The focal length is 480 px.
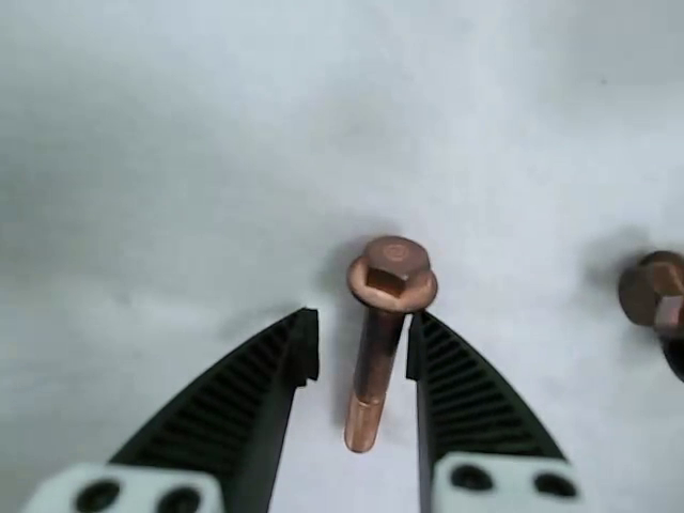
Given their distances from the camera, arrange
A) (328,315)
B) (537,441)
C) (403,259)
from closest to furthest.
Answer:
(537,441) → (403,259) → (328,315)

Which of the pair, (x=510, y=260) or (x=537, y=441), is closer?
(x=537, y=441)

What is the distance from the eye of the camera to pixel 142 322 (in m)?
0.130

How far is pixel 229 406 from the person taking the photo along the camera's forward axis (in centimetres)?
9.5

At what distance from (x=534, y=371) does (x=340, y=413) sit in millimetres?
60

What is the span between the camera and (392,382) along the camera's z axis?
14.4 cm

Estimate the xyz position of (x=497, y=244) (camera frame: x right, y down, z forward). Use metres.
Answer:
(0.038, -0.003, 0.119)

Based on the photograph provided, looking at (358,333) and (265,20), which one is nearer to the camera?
(265,20)

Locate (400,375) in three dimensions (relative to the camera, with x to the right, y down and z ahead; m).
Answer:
(0.017, 0.036, 0.142)

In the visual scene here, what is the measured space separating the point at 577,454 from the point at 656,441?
26 mm

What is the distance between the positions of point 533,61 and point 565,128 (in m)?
0.017

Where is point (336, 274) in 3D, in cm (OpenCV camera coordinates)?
(-0.2, 0.5, 12.3)

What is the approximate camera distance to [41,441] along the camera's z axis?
0.156 meters

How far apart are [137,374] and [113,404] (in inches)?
0.63

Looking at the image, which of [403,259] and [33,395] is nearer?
[403,259]

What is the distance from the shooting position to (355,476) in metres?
0.168

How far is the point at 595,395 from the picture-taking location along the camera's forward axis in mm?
149

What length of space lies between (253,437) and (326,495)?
10.2 centimetres

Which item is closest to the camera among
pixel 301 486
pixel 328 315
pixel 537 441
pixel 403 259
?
pixel 537 441

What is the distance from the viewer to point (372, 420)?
142 millimetres

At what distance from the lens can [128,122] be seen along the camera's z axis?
0.335 feet

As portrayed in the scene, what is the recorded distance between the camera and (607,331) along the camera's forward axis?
13.5cm

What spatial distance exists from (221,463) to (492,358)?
8.6 centimetres
